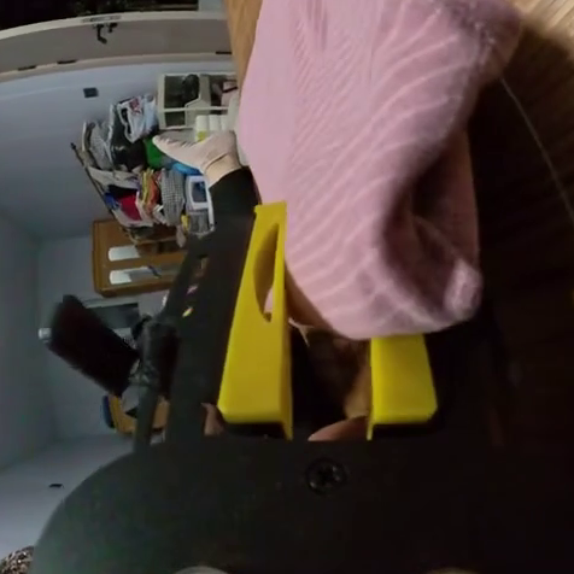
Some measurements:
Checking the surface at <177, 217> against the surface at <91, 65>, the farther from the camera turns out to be the surface at <177, 217>.
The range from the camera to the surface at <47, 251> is 5.38 meters.
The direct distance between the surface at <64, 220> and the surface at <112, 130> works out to 2.98 meters.
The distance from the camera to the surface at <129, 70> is 2.42 meters.
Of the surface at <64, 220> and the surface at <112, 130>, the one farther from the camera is the surface at <64, 220>.
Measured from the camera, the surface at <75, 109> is 2.69 meters away.
